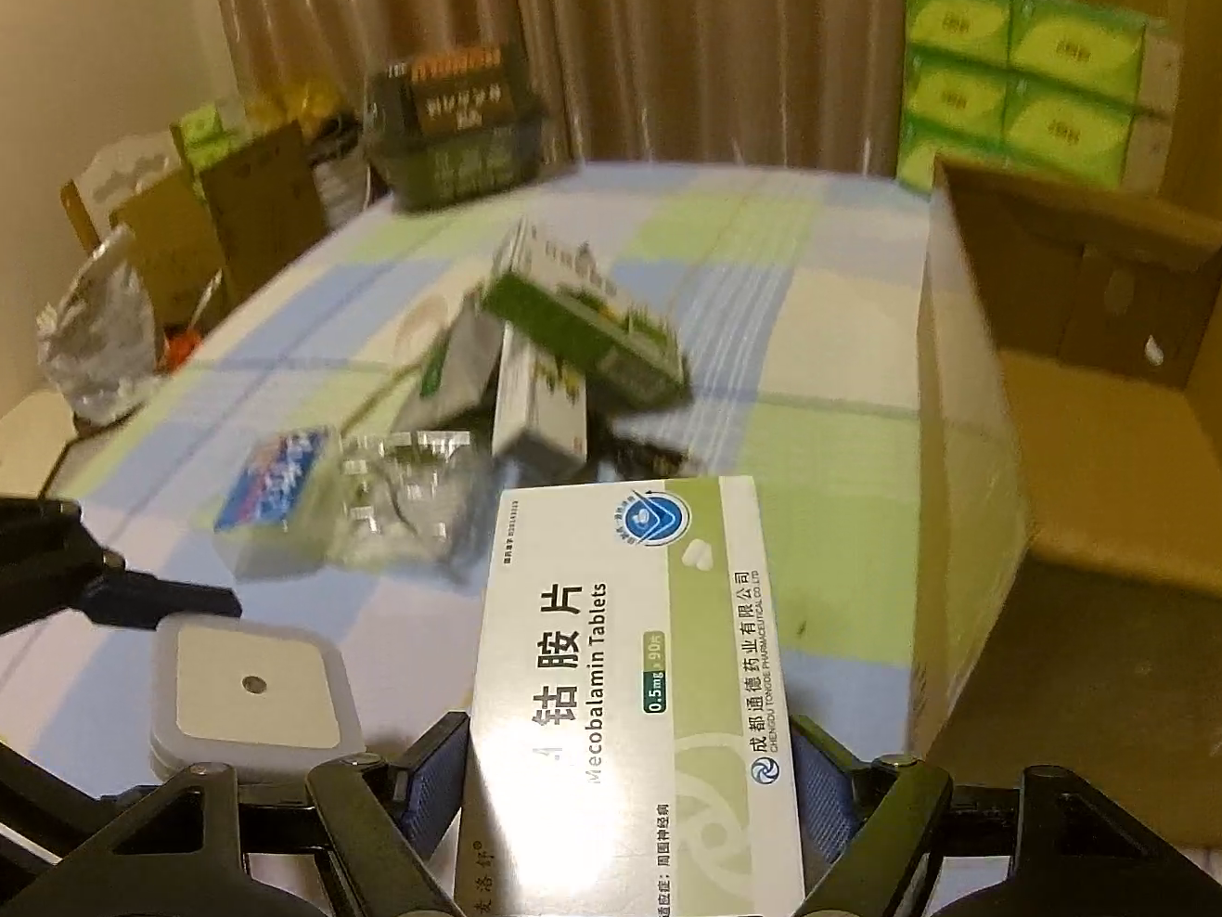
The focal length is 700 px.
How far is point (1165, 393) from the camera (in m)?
0.355
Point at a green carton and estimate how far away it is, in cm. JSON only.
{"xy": [961, 18], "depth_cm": 43.4}
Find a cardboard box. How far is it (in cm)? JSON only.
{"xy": [631, 771], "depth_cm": 12.8}
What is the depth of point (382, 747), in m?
0.248
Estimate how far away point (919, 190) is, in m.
0.600
